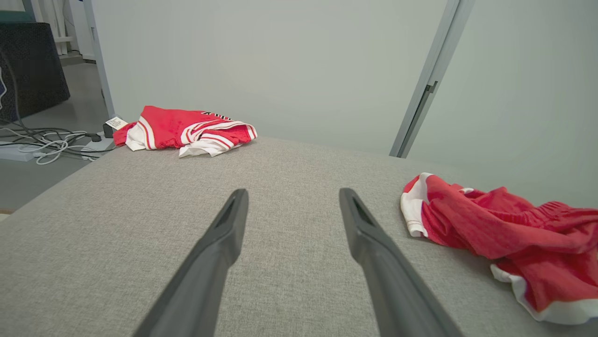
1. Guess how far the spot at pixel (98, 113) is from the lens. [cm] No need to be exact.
144 cm
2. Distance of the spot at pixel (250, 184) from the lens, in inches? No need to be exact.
12 in
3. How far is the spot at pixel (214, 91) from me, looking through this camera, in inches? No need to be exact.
30 in
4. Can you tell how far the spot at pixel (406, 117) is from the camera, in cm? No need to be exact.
74 cm
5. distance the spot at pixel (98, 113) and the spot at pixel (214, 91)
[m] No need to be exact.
1.24 m
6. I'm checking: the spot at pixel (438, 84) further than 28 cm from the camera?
yes
